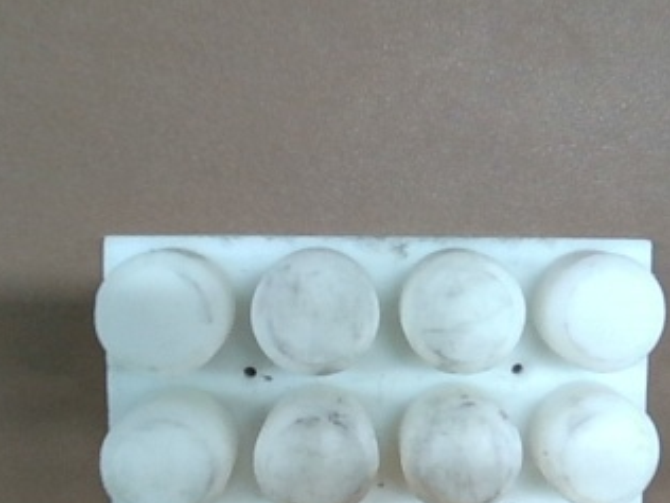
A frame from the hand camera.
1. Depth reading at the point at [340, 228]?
Roughly 19.7 cm from the viewpoint.
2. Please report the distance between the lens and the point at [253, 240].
About 19.5 cm.
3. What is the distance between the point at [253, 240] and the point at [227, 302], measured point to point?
2.0 cm
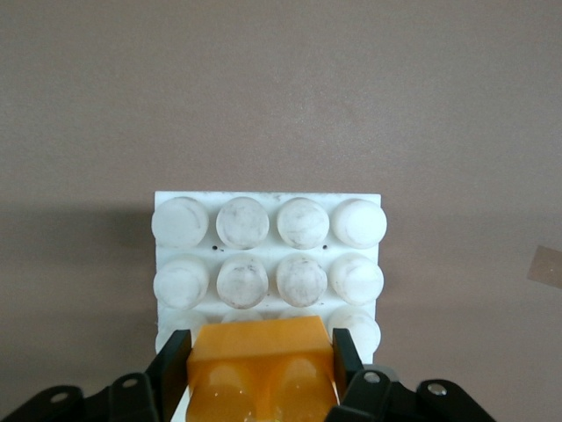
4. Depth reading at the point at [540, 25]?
Roughly 20.4 cm from the viewpoint.
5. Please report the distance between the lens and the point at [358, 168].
About 20.1 cm.
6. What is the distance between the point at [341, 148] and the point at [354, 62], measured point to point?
4.9 cm
